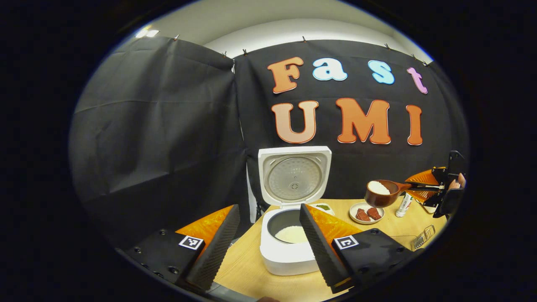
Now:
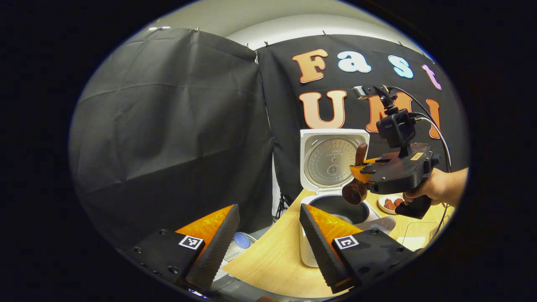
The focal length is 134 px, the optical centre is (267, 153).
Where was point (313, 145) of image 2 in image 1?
[271, 165]
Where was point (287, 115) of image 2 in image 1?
[259, 127]
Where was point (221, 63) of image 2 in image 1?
[195, 74]
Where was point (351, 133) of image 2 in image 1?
[311, 152]
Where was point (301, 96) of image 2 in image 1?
[273, 107]
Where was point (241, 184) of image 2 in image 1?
[214, 195]
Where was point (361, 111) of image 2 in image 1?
[332, 121]
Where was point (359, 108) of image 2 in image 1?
[331, 118]
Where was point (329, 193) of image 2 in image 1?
[293, 207]
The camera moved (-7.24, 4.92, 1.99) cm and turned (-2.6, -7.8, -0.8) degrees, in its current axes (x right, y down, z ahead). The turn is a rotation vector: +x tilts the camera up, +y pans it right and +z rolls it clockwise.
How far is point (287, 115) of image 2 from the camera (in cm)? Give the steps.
Same point in image 1: (259, 127)
Lens distortion: too large to triangulate
Depth ≈ 99.3 cm
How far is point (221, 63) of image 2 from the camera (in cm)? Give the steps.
Same point in image 1: (195, 74)
Lens distortion: too large to triangulate
Depth ≈ 65.3 cm
